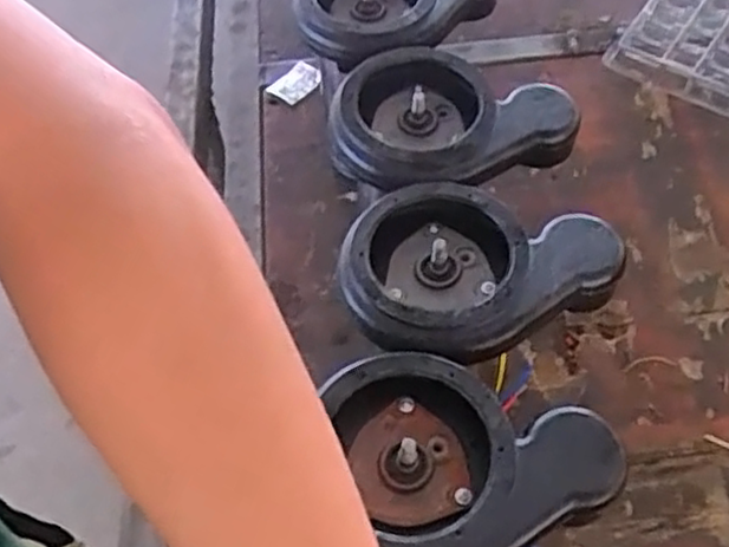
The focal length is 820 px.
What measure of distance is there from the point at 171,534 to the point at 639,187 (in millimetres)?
600

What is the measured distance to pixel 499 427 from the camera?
432 mm

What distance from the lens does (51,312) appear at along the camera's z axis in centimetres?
24.7

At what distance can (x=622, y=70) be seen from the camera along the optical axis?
0.83 m

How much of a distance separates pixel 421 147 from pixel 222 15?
50.6 cm

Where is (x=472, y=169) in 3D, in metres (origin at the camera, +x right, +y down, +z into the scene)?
(0.072, -0.070, 0.540)

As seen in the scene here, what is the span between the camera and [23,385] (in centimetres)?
148.2

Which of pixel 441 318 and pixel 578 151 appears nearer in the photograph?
pixel 441 318

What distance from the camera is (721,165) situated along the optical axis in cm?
76.2

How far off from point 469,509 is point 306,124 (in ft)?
1.60

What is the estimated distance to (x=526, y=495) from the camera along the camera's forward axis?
1.363 ft

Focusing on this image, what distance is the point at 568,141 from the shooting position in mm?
564

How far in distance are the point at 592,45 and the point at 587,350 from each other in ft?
1.18

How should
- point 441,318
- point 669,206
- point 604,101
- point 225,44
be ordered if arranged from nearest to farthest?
1. point 441,318
2. point 669,206
3. point 604,101
4. point 225,44

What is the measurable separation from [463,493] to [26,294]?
0.851ft

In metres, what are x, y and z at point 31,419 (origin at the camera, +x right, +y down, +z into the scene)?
(-0.578, 0.252, 1.476)

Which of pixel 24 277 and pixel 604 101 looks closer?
pixel 24 277

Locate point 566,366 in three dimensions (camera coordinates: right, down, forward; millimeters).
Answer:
(163, 75, 658)

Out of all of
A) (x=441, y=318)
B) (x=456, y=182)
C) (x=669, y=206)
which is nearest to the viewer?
(x=441, y=318)

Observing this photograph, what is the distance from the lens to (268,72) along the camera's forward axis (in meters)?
0.84

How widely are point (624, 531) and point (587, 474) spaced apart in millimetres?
193

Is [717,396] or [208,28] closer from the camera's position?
[717,396]

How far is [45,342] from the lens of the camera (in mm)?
255
